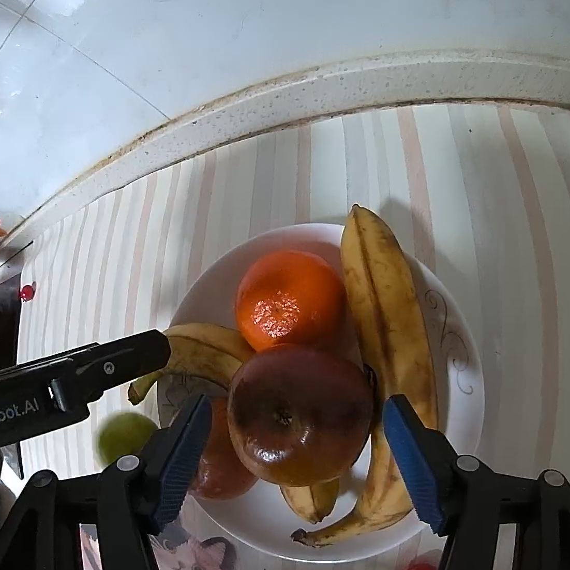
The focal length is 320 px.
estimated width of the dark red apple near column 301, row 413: 5.7 centimetres.
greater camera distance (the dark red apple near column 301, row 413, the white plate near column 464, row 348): The white plate.
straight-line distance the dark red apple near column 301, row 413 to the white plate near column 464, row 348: 9.1 centimetres.
